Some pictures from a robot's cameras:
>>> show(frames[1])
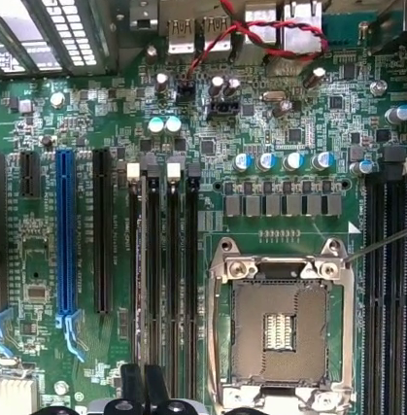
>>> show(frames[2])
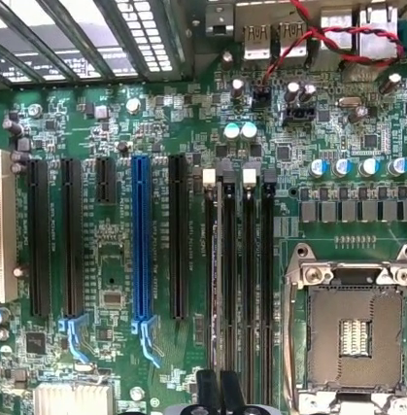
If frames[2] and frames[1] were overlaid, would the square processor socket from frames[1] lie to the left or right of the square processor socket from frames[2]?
left
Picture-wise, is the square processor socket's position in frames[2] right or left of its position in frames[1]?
right
